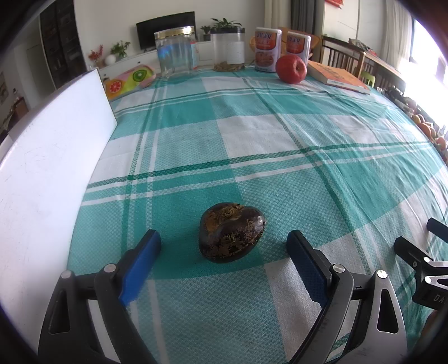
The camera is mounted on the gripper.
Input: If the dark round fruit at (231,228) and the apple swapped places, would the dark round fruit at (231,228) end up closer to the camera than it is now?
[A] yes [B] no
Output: [B]
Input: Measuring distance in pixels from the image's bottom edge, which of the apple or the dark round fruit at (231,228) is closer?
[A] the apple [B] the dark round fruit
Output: [B]
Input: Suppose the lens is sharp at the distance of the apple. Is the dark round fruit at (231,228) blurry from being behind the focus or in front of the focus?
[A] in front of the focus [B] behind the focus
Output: [A]
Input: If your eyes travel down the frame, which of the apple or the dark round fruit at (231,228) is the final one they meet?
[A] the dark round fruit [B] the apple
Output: [A]
